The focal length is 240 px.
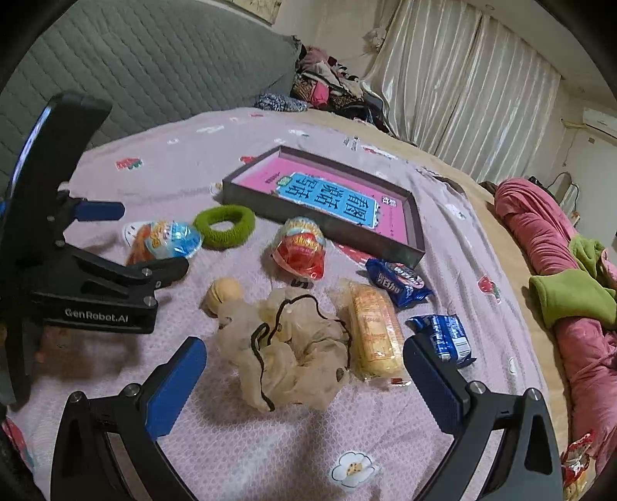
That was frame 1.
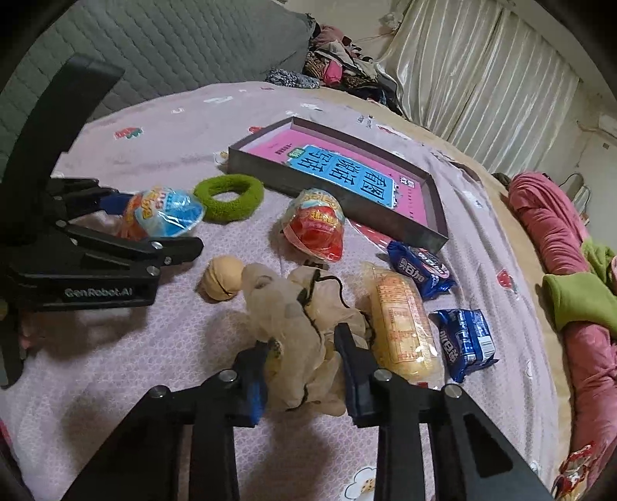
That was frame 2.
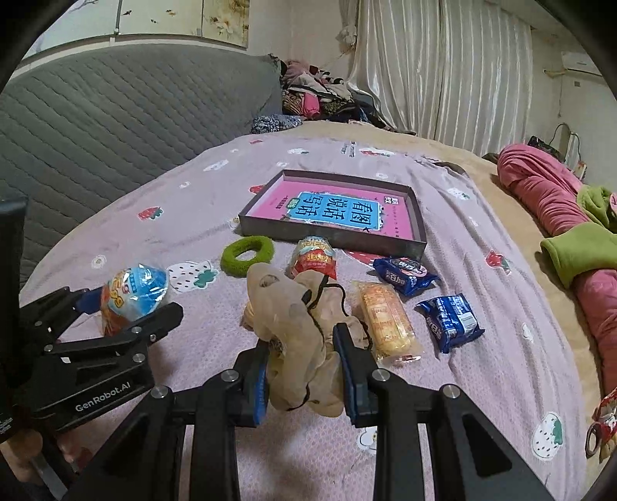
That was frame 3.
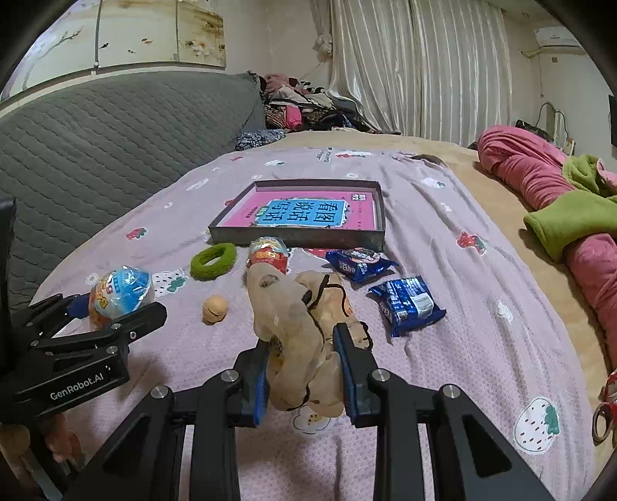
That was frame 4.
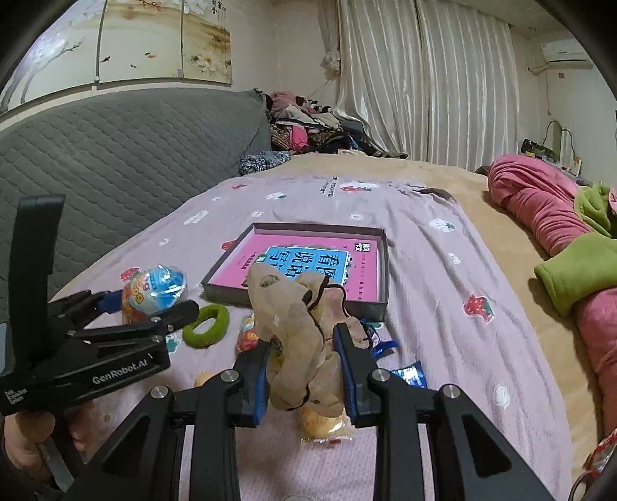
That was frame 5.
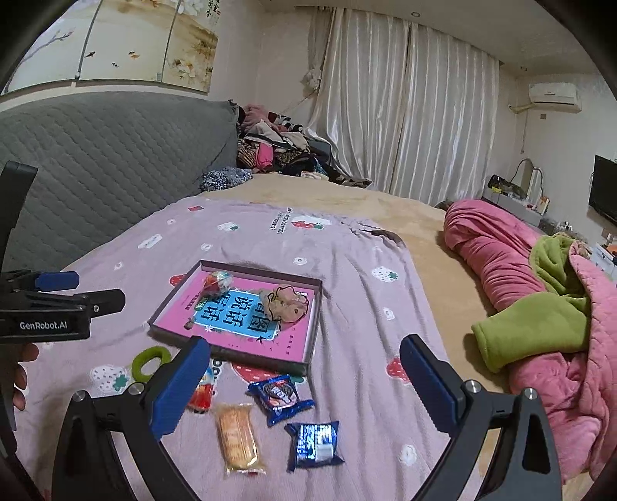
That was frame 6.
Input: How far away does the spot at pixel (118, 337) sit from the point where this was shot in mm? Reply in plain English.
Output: 335mm from the camera.
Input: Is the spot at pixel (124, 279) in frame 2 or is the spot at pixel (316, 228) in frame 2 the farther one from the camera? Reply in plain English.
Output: The spot at pixel (316, 228) in frame 2, it's more distant.
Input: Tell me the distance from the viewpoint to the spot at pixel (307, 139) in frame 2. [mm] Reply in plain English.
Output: Maybe 412mm.
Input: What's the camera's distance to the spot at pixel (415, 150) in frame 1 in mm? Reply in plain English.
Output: Somewhere near 1221mm.
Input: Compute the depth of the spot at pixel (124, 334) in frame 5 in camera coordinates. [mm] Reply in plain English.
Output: Its depth is about 107mm.
